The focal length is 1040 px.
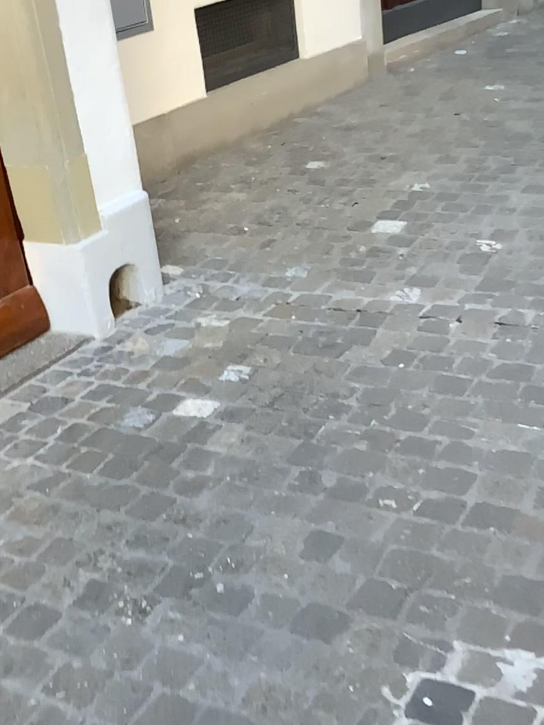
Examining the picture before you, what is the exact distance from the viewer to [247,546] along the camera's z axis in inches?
84.4

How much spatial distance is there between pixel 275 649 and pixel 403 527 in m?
0.44

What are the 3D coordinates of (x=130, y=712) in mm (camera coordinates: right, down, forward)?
(-243, 599, 1733)

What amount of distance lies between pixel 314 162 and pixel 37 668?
10.1 ft

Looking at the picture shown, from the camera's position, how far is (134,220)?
3.23 m

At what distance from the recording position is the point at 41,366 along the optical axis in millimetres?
3032

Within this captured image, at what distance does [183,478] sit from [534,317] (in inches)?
46.5

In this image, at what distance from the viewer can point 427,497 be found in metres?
2.24

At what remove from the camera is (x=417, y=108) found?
511 cm

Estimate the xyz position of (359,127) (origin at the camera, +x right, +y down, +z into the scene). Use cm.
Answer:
(40, -108, 490)

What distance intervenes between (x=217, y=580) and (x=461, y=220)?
2106 millimetres

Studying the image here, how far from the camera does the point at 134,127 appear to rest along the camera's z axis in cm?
452

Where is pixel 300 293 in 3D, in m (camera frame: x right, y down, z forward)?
(0.09, -0.22, 3.32)

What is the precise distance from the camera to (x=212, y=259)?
368 centimetres

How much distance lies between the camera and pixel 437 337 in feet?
9.63

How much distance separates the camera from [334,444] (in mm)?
2472
